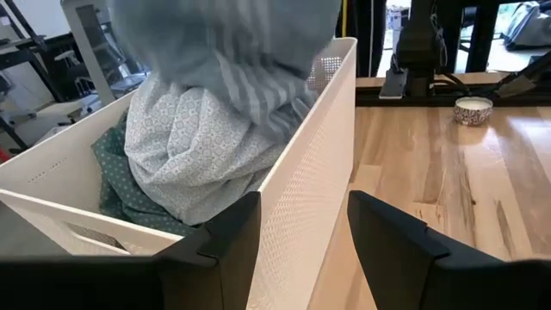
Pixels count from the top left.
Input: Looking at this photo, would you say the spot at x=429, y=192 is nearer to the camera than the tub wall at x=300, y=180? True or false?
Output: false
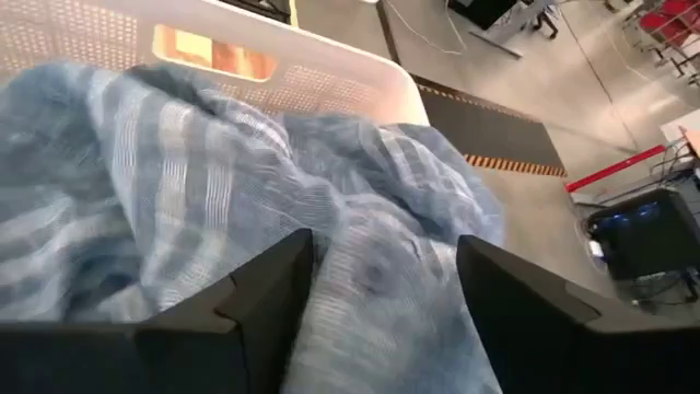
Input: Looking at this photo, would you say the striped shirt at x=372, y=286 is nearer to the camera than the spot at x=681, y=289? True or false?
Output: true
